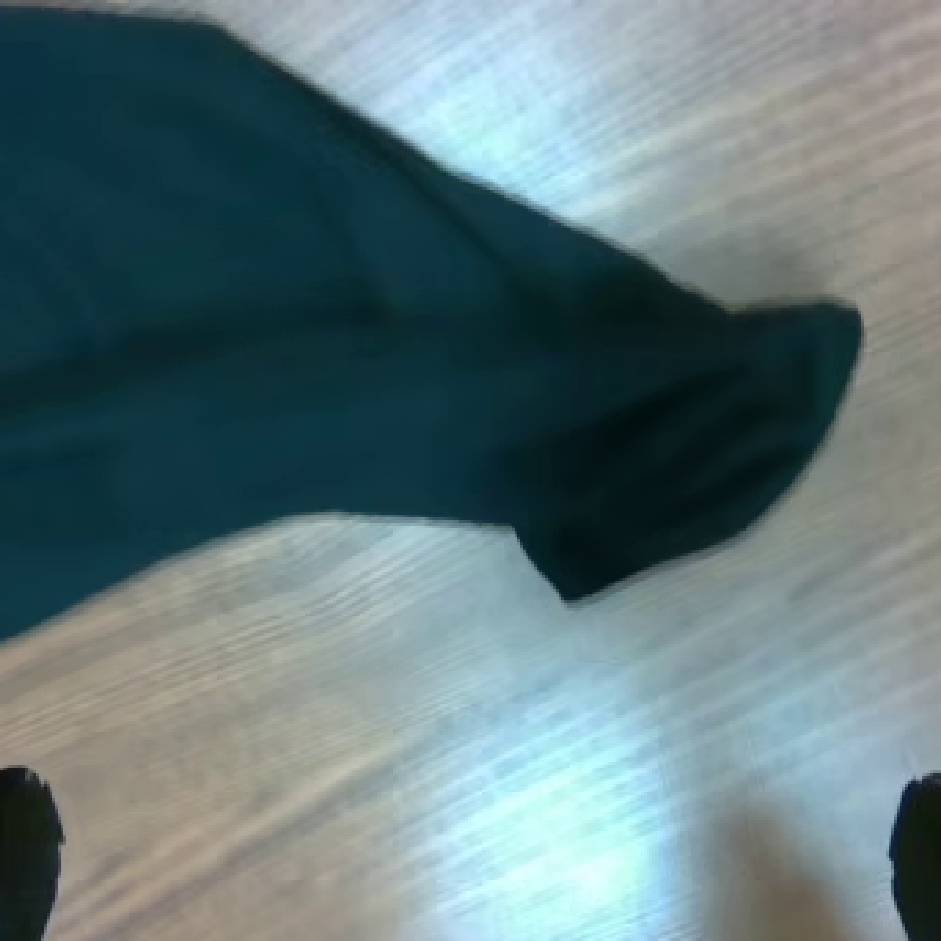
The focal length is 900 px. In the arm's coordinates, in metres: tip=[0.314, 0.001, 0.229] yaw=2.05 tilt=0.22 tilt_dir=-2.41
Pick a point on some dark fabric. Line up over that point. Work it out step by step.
Dark fabric: pixel (56, 312)
Where the gripper would land: (512, 446)
Offset right in the image ≈ -0.172 m
Offset up in the image ≈ 0.047 m
Image right, in the arm's axes = (cos(yaw), sin(yaw)) = (cos(2.05), sin(2.05)) = (-0.461, 0.887)
Image up, in the arm's axes = (-sin(yaw), cos(yaw)) = (-0.887, -0.461)
Move = offset right × image right + offset up × image up = -0.172 × (-0.461, 0.887) + 0.047 × (-0.887, -0.461) = (0.038, -0.174) m
New position = tip + move = (0.314, 0.001) + (0.038, -0.174) = (0.352, -0.173) m
Length of the move = √(0.038² + (-0.174)²) = 0.178 m
Lined up already (within 0.02 m)? 0.178 ≥ 0.02, so no
